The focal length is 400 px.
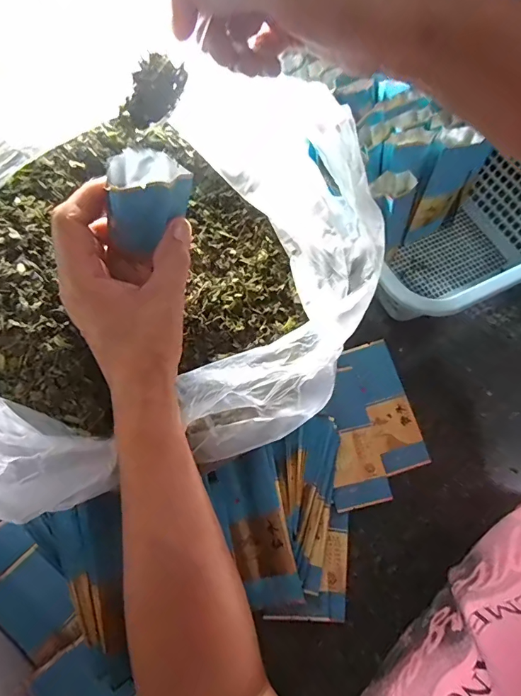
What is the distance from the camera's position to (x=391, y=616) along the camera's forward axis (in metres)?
0.346

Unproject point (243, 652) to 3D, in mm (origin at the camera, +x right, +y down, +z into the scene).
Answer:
(-10, 192, 254)

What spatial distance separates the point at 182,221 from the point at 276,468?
8.63 inches

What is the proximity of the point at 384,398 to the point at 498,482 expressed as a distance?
13.3 cm

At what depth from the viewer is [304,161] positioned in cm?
32.9

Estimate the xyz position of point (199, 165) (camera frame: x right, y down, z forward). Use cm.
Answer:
(-5.4, -16.2, 35.7)

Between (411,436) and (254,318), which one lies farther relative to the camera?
(411,436)

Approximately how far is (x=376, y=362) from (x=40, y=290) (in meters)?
0.310

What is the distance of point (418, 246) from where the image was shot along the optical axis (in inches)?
19.72

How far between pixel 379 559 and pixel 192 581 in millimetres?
190

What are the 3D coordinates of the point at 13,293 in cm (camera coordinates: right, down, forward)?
(-16.4, -3.6, 26.8)

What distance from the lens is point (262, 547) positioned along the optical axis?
337 mm

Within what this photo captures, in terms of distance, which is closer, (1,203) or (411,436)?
(1,203)

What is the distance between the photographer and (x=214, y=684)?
23.8cm

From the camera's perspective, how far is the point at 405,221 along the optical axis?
46.9cm

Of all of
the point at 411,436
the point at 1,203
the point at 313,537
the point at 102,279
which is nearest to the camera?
the point at 102,279

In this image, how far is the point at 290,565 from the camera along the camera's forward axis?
322 millimetres

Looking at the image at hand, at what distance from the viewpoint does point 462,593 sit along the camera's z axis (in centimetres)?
25.9

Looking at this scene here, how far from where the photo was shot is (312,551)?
344 millimetres

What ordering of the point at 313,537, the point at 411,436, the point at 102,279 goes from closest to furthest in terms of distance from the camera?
the point at 102,279 → the point at 313,537 → the point at 411,436

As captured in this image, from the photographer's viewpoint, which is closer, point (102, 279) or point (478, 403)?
point (102, 279)

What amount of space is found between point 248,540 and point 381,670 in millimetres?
145

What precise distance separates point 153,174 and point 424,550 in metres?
0.382
